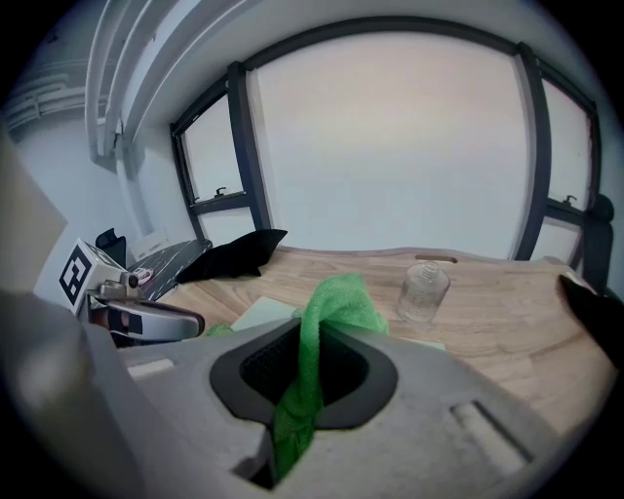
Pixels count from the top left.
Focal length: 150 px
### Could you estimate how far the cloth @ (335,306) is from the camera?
8.9 cm

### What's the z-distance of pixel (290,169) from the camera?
78.0 cm

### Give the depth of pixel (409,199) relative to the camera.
61.1 cm

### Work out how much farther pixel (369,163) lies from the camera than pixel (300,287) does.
30.4 cm

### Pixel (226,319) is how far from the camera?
24.8 cm

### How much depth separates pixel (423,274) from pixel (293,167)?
58.9 cm

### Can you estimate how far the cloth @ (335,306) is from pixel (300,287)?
23.0 cm

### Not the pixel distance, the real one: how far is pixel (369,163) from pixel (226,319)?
78.8 cm

